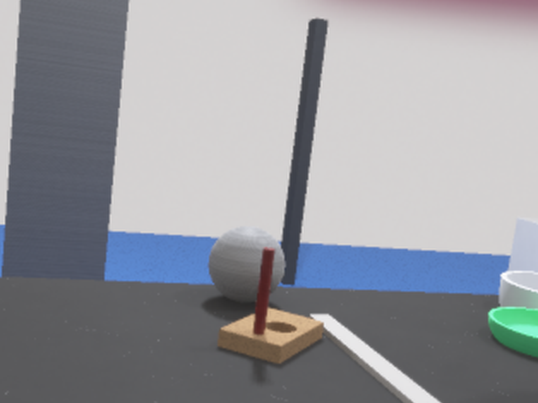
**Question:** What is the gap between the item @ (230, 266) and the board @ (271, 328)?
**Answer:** approximately 3.0 cm

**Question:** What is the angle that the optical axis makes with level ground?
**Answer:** approximately 7 deg

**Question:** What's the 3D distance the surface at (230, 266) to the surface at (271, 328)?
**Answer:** approximately 7.8 cm

